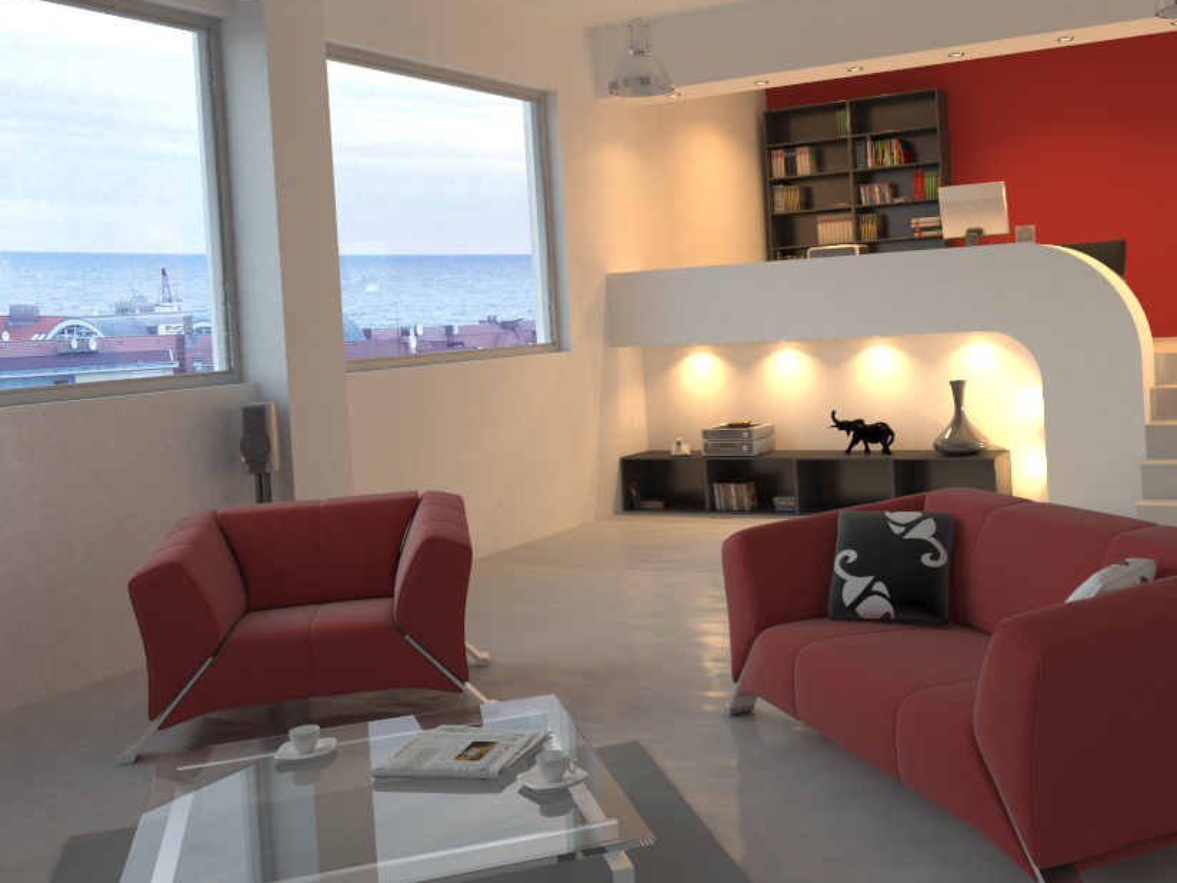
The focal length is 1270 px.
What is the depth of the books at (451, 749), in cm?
331.9
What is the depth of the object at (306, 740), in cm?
342.0
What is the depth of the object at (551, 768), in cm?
311.0
